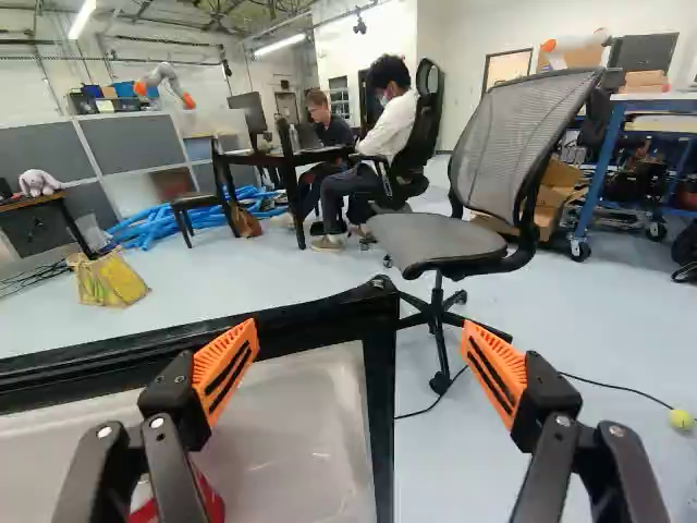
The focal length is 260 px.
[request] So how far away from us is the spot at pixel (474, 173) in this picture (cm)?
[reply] 106.5cm.
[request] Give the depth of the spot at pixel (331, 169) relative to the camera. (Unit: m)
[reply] 2.616m.
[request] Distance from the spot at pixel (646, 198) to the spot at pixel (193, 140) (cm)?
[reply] 421.8cm.
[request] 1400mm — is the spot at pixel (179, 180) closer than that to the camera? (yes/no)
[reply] No.
